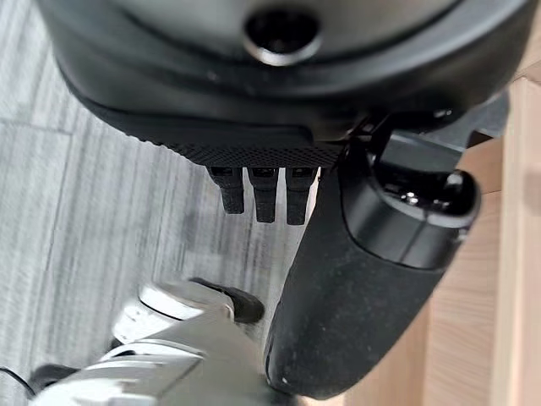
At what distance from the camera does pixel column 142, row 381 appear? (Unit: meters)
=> The camera is 0.150 meters from pixel column 142, row 381.
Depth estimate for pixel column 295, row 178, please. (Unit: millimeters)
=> 134 millimeters, roughly.
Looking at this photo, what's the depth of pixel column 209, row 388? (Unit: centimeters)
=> The depth is 15.2 centimeters.
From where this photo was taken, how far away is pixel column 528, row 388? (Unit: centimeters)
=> I'd say 22.4 centimeters.
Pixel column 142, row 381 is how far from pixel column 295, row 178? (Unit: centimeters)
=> My estimate is 14.6 centimeters.
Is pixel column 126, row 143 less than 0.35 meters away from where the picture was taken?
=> No.
